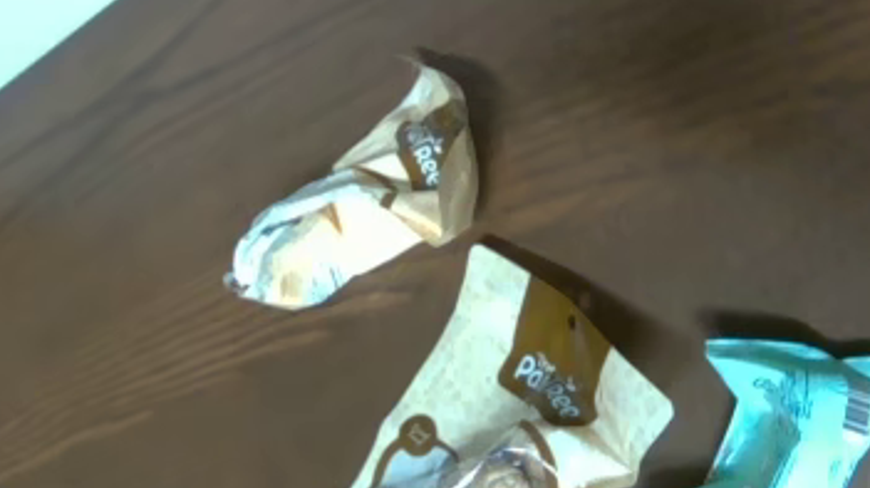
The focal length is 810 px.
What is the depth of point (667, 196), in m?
0.42
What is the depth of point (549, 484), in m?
0.39
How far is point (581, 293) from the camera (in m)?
0.43
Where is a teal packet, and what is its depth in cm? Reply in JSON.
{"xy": [777, 481], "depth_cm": 32.9}
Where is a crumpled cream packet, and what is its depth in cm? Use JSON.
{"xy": [340, 231], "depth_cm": 48.3}
